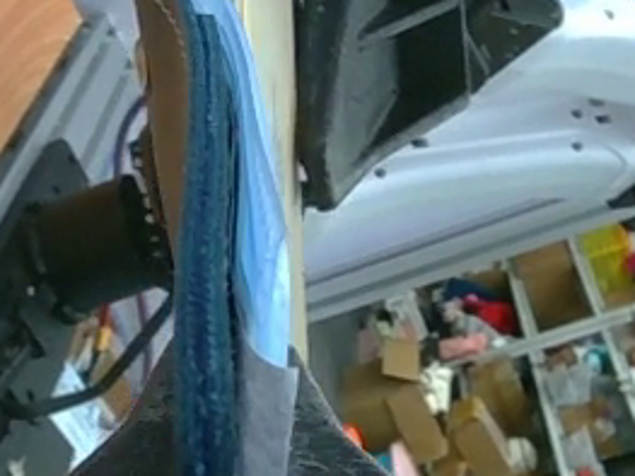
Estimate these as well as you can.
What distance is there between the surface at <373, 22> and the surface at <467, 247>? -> 62.3 cm
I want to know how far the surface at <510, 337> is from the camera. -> 540.4 cm
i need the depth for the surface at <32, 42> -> 65.4 cm
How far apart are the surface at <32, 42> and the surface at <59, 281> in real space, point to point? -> 19.5 cm
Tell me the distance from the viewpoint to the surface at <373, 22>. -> 21.8 cm
